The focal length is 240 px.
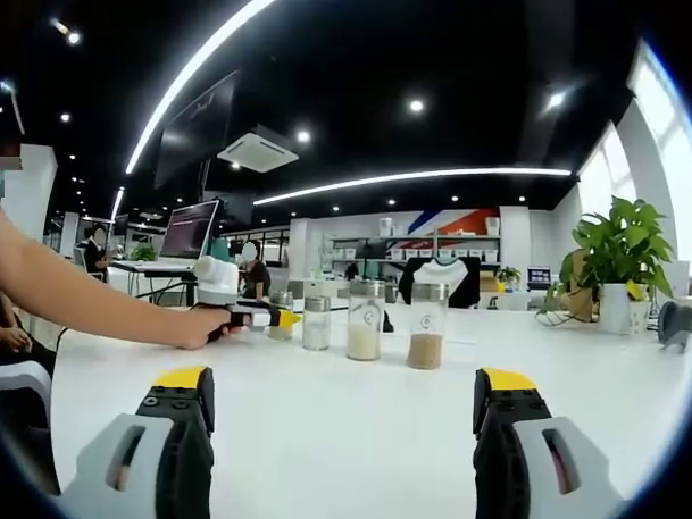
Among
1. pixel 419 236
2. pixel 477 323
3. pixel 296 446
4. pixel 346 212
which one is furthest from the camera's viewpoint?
pixel 346 212

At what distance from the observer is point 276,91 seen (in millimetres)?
2191

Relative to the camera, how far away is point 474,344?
401 mm

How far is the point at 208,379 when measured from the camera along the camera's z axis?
0.298 feet

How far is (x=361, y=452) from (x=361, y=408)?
0.221 feet

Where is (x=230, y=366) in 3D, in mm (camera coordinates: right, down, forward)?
(-149, 137, 260)

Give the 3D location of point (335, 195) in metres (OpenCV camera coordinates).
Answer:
(-0.235, -1.469, 5.401)

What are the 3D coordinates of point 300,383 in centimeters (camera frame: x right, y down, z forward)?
(-5.2, 14.1, 24.4)

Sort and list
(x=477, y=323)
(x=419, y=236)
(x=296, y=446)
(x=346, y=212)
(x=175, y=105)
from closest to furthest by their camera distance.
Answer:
(x=296, y=446), (x=477, y=323), (x=175, y=105), (x=419, y=236), (x=346, y=212)

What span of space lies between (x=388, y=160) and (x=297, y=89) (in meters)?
2.058

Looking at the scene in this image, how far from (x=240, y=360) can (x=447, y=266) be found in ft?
3.593

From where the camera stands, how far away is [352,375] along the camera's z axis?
27.6cm

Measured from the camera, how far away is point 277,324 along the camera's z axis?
372mm

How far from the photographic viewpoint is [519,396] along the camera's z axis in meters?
0.067

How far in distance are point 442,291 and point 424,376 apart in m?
0.116

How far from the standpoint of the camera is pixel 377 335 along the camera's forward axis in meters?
0.339

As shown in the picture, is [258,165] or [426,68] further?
[258,165]

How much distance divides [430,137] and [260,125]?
236.2cm

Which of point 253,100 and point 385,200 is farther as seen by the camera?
point 385,200

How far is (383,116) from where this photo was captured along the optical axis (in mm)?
2666

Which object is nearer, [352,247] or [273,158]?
[273,158]

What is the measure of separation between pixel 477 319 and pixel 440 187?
456.1 centimetres

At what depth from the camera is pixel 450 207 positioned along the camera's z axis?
4.992 meters
